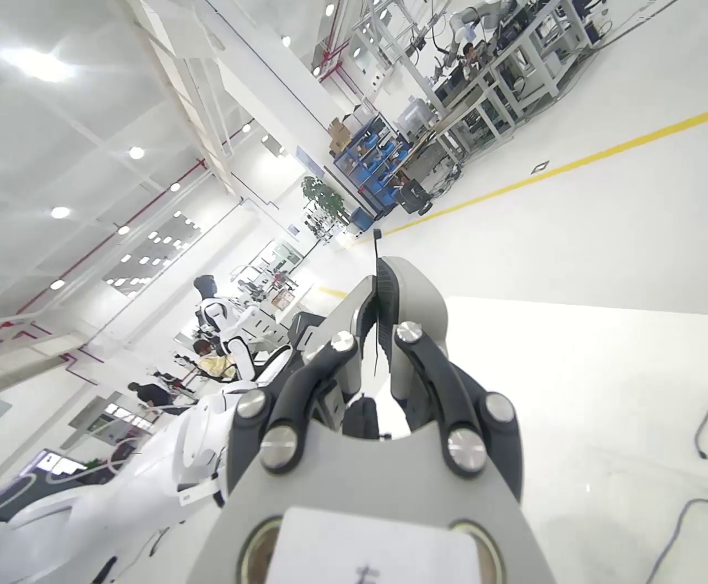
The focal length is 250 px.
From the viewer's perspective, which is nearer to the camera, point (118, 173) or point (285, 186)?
point (118, 173)

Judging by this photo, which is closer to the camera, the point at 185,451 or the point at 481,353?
the point at 185,451

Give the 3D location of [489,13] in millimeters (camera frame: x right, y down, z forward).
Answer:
(1218, -2763, 2621)

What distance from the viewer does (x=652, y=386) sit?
0.270 meters

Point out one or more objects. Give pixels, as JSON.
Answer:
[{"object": "zip tie", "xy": [377, 234]}]

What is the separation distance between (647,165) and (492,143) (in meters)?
2.422

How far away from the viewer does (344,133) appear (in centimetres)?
401.8

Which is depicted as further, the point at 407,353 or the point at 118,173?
the point at 118,173

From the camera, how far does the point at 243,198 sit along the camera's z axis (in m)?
6.217

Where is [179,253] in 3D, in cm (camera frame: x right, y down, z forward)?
(-474.8, -49.4, 596.9)

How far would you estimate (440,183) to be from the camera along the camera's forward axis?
3850mm

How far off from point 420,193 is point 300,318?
385.2 centimetres

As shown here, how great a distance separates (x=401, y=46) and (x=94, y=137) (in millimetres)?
4659

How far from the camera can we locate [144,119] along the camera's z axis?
4.127 metres

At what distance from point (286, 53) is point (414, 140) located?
2362mm

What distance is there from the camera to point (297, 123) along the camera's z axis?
3.960 metres

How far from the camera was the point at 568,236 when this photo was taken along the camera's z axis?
142.9cm

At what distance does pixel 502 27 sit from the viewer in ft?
9.126
